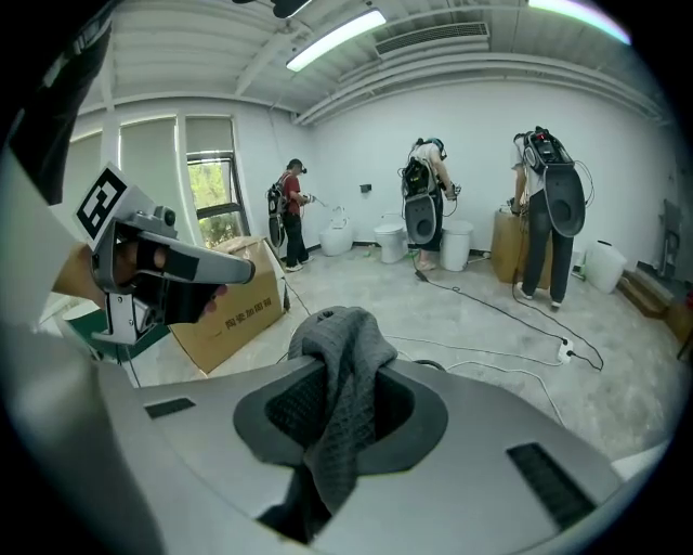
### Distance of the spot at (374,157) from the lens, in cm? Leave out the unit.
223.7

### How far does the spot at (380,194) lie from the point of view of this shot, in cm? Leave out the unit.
244.2

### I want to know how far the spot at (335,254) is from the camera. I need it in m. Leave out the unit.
2.677

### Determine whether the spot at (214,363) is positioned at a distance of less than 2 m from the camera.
yes

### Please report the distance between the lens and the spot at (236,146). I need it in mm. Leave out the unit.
1773

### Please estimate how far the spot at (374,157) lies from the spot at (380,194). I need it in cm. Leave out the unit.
60.0

